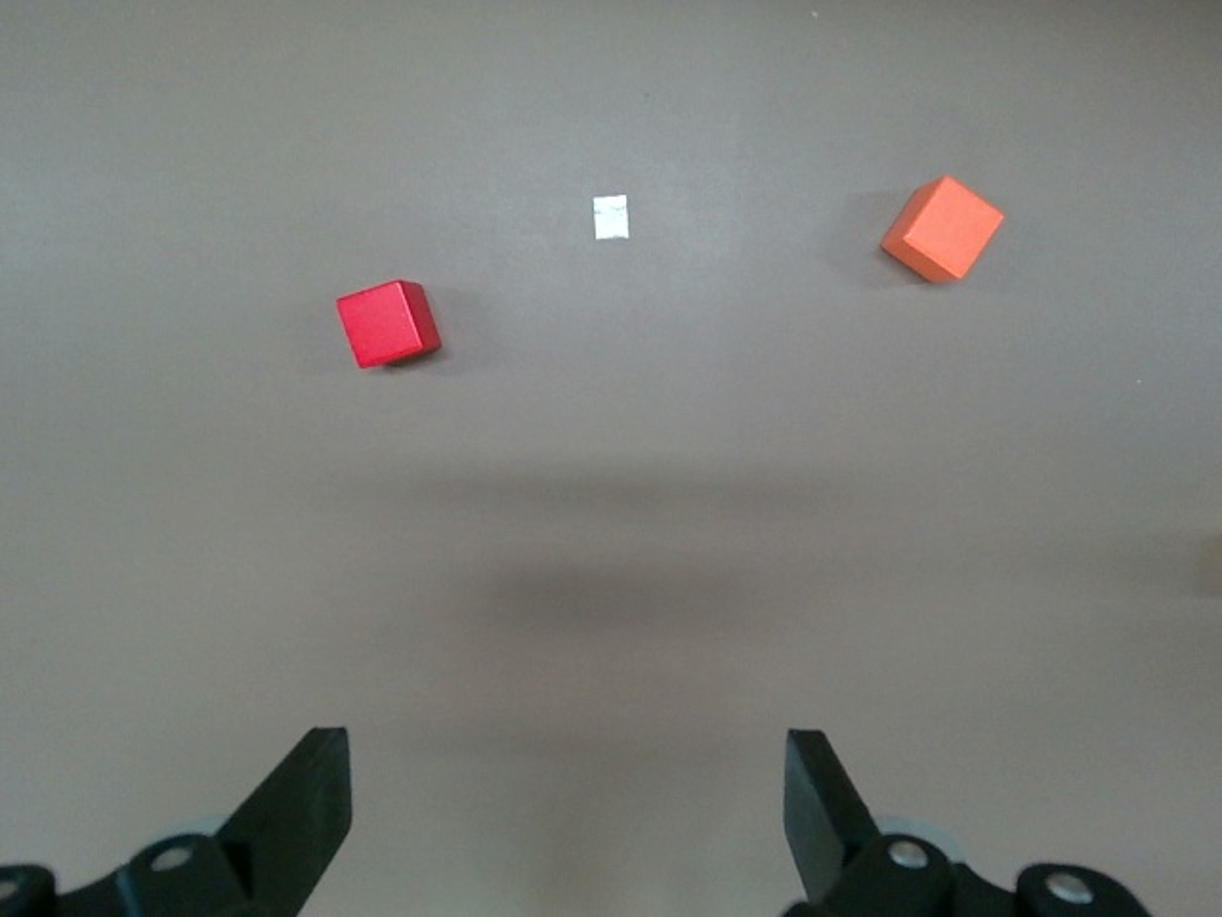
> Locate the red block seen at [388, 319] first; is the small white tag on its left or right side in the image?
Right.
> Does the red block seen at [388, 319] measure under 100 millimetres across? Return a boolean.
True
